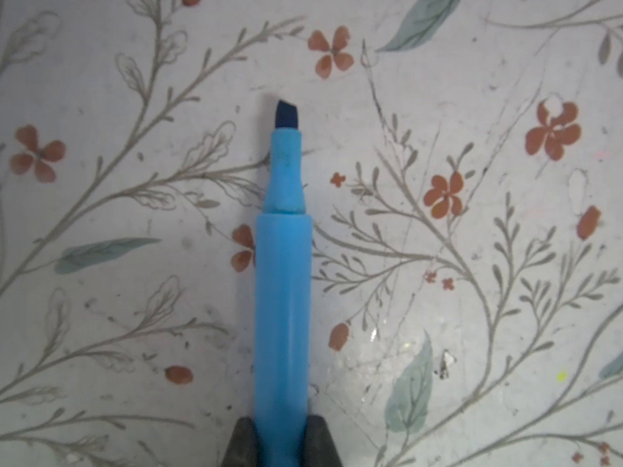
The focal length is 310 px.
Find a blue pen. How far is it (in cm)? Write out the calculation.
Pixel: (282, 222)
Edge pixels: (255, 318), (308, 320)
Span in pixels = √((308 − 255)² + (320 − 318)²) = 53 px
Real span ≈ 1.4 cm
Depth = focal length × real span ÷ span in pixels = 310 × 1.4 ÷ 53 = 8.2 cm
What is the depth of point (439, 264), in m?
0.10
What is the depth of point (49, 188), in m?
0.09
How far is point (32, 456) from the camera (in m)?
0.10
